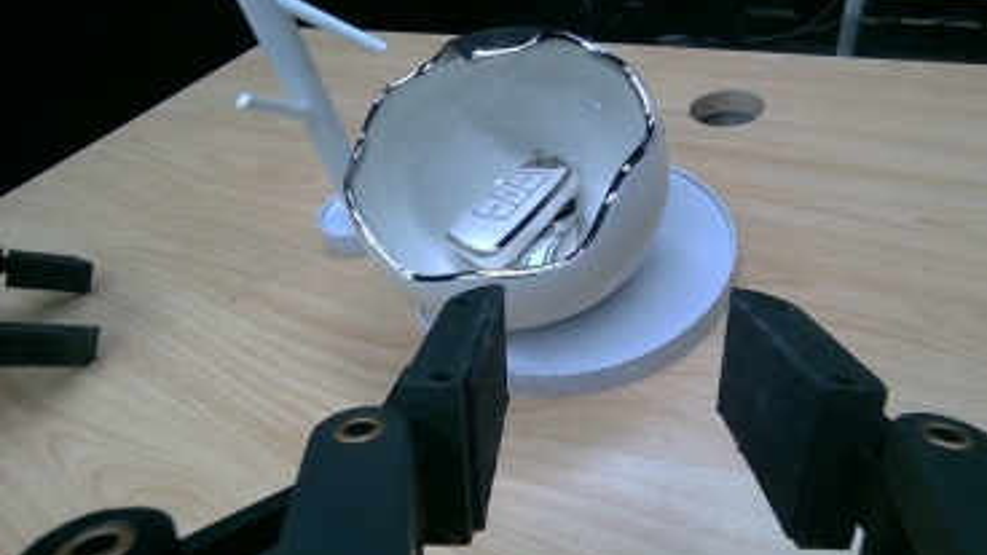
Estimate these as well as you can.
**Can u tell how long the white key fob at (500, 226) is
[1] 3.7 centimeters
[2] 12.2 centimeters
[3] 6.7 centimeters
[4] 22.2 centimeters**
[3] 6.7 centimeters

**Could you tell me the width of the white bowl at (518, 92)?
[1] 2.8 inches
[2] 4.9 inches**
[2] 4.9 inches

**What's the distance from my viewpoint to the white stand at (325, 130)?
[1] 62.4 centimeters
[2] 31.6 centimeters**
[2] 31.6 centimeters

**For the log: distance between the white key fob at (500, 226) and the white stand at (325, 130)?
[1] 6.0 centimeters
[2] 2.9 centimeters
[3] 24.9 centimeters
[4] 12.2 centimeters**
[4] 12.2 centimeters

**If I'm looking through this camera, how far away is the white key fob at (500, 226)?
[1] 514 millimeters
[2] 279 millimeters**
[2] 279 millimeters

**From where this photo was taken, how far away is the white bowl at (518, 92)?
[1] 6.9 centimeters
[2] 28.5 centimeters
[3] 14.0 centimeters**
[2] 28.5 centimeters

